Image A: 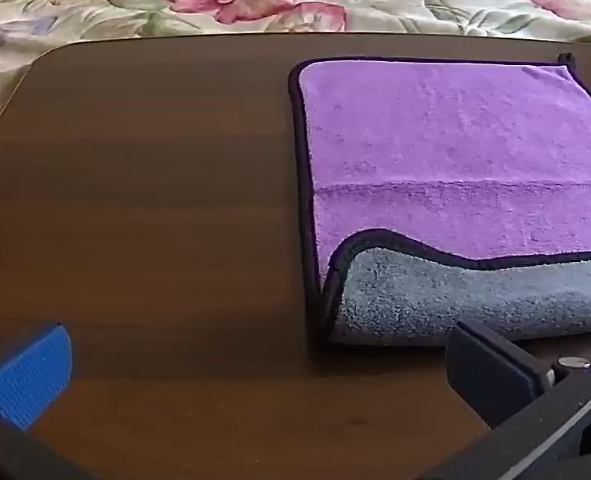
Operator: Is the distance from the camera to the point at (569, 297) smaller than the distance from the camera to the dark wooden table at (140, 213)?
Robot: Yes.
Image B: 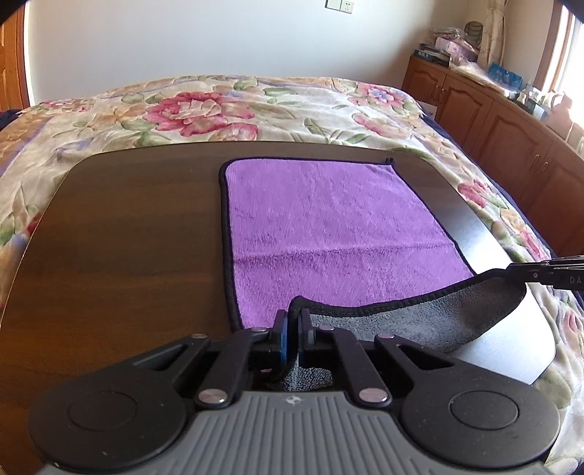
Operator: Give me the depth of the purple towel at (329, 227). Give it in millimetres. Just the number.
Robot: 288
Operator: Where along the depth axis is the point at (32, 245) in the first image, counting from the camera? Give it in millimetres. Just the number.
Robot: 338
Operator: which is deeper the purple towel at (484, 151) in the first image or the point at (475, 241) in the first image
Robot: purple towel at (484, 151) in the first image
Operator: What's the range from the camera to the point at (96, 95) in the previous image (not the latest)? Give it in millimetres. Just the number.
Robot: 467
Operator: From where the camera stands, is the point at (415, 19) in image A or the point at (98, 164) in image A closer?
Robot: point at (98, 164) in image A
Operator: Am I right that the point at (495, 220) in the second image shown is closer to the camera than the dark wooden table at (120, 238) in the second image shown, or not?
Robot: No.
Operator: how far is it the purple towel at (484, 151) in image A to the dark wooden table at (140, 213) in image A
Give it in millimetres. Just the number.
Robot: 248
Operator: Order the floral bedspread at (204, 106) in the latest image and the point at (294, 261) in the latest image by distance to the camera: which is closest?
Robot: point at (294, 261) in the latest image
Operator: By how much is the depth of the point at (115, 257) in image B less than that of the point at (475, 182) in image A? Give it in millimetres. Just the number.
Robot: 163
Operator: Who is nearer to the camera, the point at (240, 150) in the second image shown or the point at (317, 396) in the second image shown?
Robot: point at (317, 396) in the second image shown
